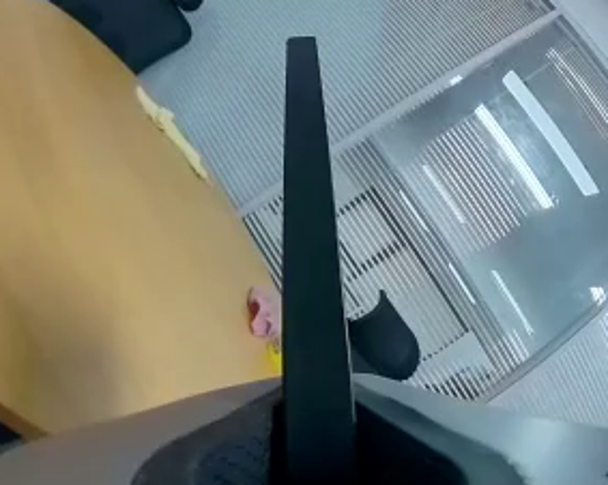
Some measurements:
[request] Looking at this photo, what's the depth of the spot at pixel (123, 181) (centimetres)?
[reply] About 49.0cm
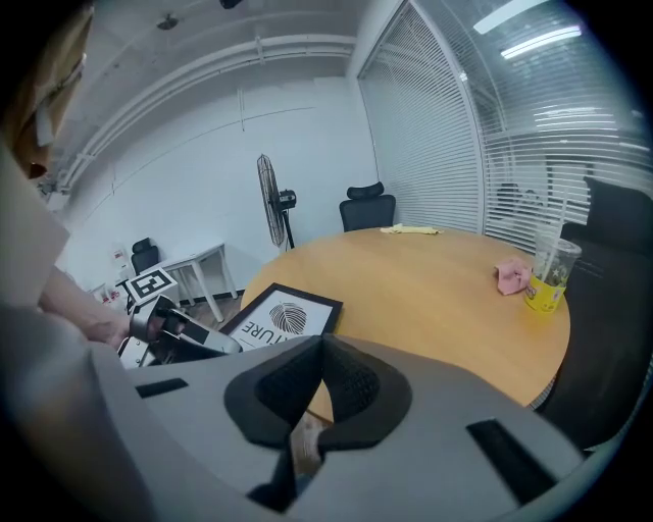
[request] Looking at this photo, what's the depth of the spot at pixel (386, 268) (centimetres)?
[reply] About 41.2cm
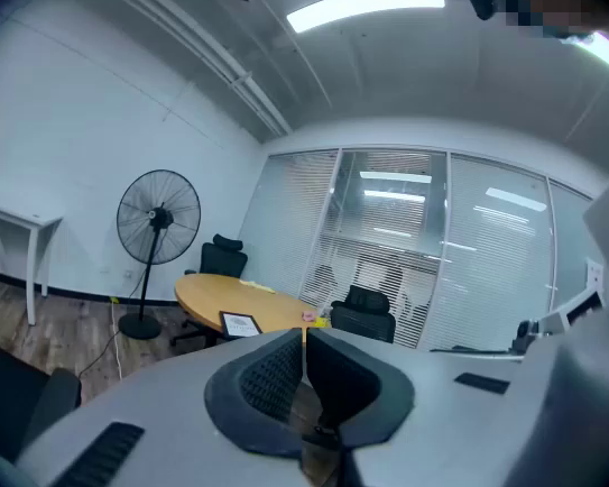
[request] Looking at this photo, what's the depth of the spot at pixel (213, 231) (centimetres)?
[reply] About 201.6cm
